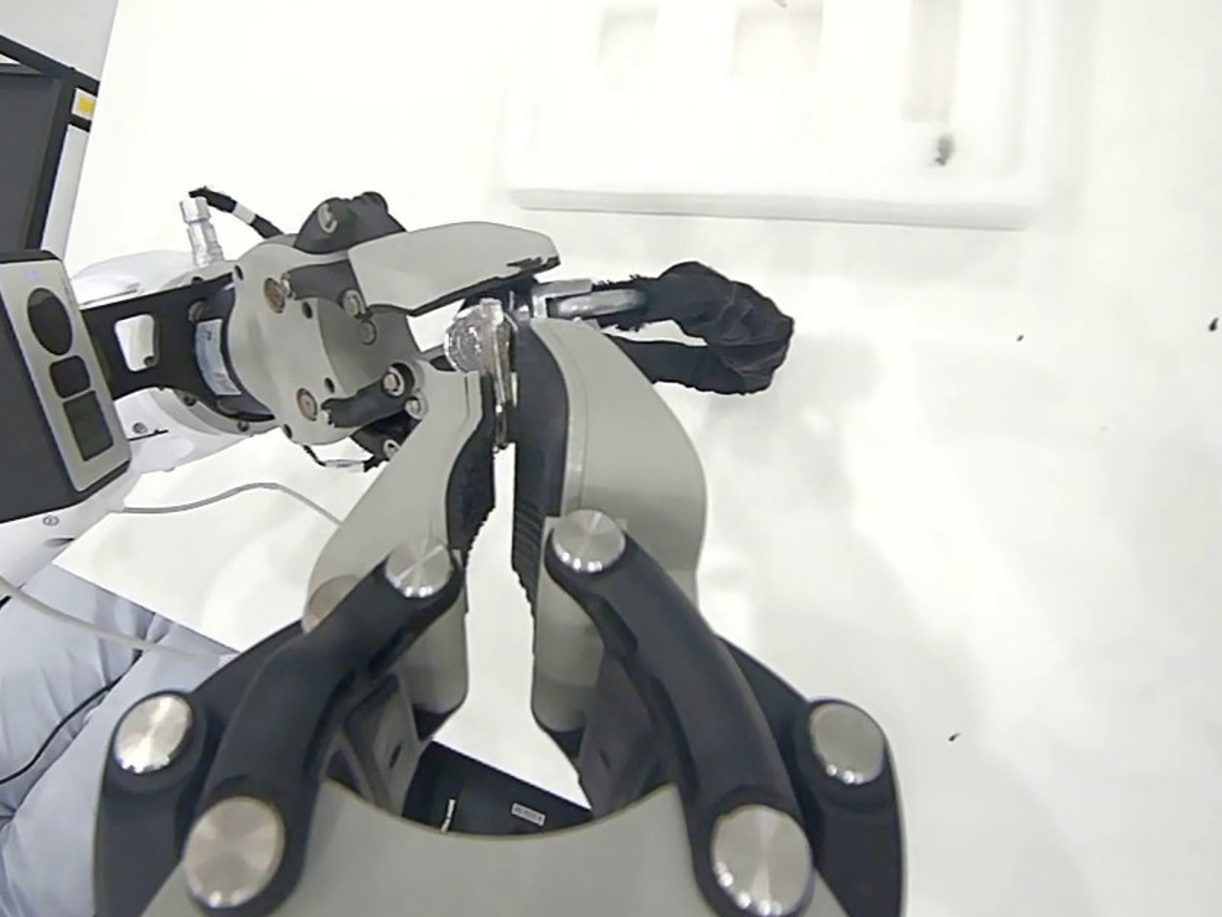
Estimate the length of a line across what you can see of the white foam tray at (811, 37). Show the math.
True size: about 29.6 cm
Opposite edges: (538, 14), (1056, 36)
Size in the image = sqrt((1056 - 538)^2 + (36 - 14)^2) = 518 px
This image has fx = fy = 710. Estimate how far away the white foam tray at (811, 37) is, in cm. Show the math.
Distance from the camera = focal length * true size / size in the image = 710 * 29.6 / 518 = 40.6 cm
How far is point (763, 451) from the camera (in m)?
0.42
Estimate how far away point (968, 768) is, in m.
0.37
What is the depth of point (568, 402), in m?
0.11
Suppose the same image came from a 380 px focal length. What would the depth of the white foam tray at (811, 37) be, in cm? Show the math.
Distance from the camera = focal length * true size / size in the image = 380 * 29.6 / 518 = 21.7 cm
